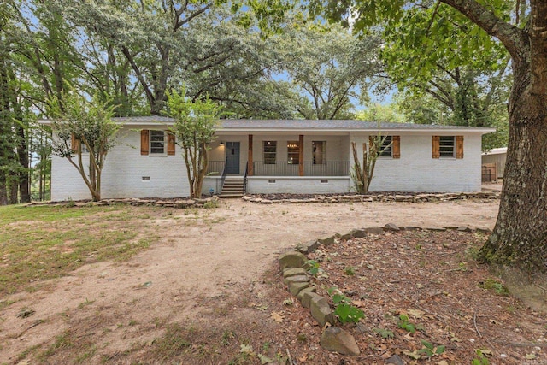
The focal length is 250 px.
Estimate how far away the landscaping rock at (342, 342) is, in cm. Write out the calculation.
Edges: (319, 340), (359, 350)
Physical size ≈ 29.4 cm
Size in the image = √((359 - 319)² + (350 - 340)²) = 41 px
Depth = focal length × physical size / size in the image = 250 × 29.4 / 41 = 179.3 cm
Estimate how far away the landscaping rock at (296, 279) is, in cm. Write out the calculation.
Edges: (283, 281), (308, 277)
Physical size ≈ 26.9 cm
Size in the image = √((308 - 283)² + (281 - 277)²) = 25 px
Depth = focal length × physical size / size in the image = 250 × 26.9 / 25 = 269.0 cm
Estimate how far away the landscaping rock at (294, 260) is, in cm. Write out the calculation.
Edges: (278, 261), (306, 257)
Physical size ≈ 34.8 cm
Size in the image = √((306 - 278)² + (261 - 257)²) = 28 px
Depth = focal length × physical size / size in the image = 250 × 34.8 / 28 = 310.7 cm
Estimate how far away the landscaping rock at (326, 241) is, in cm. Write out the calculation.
Edges: (318, 241), (335, 237)
Physical size ≈ 28.2 cm
Size in the image = √((335 - 318)² + (241 - 237)²) = 17 px
Depth = focal length × physical size / size in the image = 250 × 28.2 / 17 = 414.7 cm
